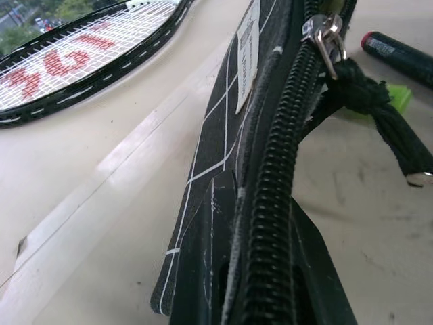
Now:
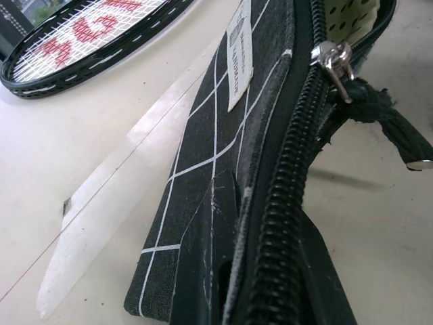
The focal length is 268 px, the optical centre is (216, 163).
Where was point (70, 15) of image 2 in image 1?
[42, 46]
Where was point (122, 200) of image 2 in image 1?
[82, 240]
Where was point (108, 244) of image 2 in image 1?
[64, 286]
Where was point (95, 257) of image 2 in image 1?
[48, 301]
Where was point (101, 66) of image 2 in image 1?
[69, 102]
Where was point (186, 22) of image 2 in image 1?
[156, 64]
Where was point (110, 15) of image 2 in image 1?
[83, 51]
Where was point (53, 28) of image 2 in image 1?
[22, 58]
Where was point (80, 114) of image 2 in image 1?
[45, 148]
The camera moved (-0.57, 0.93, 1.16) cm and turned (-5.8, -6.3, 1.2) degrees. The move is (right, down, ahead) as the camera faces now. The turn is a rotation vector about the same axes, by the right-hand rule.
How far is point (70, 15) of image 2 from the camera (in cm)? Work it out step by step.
In image 1: (42, 46)
Lens distortion: small
Without the rotation = (42, 46) rotated by (5.8, 6.3, -1.2) degrees = (72, 24)
Disparity in y = 24 − 15 = 9 px, too small to triangulate
Estimated depth ≈ 37.0 cm
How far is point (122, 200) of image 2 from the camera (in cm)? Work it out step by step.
In image 1: (82, 240)
Lens distortion: small
Without the rotation = (82, 240) rotated by (5.8, 6.3, -1.2) degrees = (121, 211)
Disparity in y = 211 − 200 = 11 px
Pixels from centre = 211 − 163 = 48 px
Depth = (focal length × move down − pixels from centre × move ahead) ÷ disparity = (268 × 0.93 − 48 × 1.16) ÷ 11 = (249.24 − 55.68) ÷ 11 = 193.56 ÷ 11 = 17.6 cm
